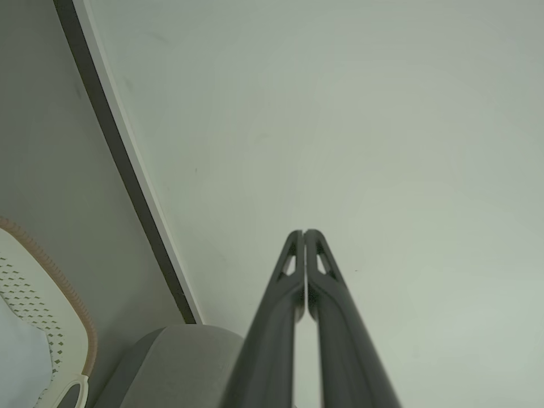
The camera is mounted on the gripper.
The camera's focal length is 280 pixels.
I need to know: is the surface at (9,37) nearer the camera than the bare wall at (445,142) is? yes
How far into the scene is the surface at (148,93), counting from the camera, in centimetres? 62.9cm
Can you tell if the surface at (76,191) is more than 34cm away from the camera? yes
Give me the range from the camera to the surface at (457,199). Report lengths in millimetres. 642mm
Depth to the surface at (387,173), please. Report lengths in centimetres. 63.8cm
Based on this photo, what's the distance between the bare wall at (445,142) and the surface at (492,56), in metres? 0.177m
